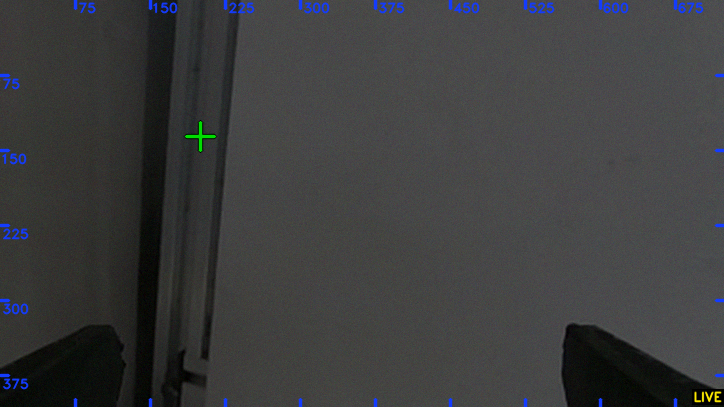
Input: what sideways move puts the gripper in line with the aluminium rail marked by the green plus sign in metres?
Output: It's 0.089 m left.
